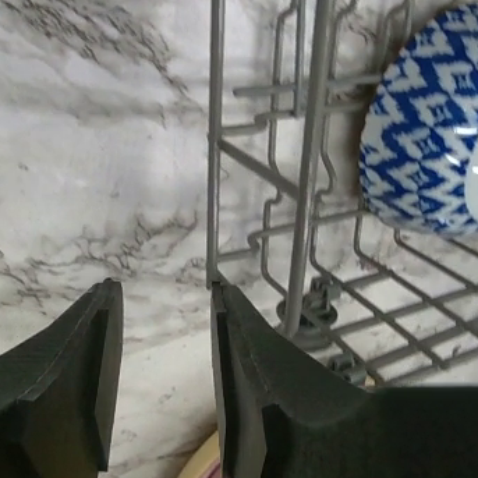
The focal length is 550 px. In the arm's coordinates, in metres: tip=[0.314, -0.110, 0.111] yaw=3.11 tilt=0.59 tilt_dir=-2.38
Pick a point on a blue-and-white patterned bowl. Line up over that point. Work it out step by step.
Blue-and-white patterned bowl: at (475, 137)
Where the gripper would land: (76, 176)
Gap right in the picture ≈ 0.155 m
Gap up in the picture ≈ 0.015 m
Picture right, in the arm's axes = (cos(yaw), sin(yaw)) = (cos(3.11), sin(3.11)) = (-1.000, 0.032)
Picture up, in the arm's axes = (-sin(yaw), cos(yaw)) = (-0.032, -1.000)
Move = gap right × picture right + gap up × picture up = 0.155 × (-1.000, 0.032) + 0.015 × (-0.032, -1.000) = (-0.155, -0.010) m
New position = tip + move = (0.314, -0.110) + (-0.155, -0.010) = (0.159, -0.120) m
Length of the move = √((-0.155)² + (-0.010)²) = 0.155 m
Lined up already (within 0.02 m)? 0.155 ≥ 0.02, so no
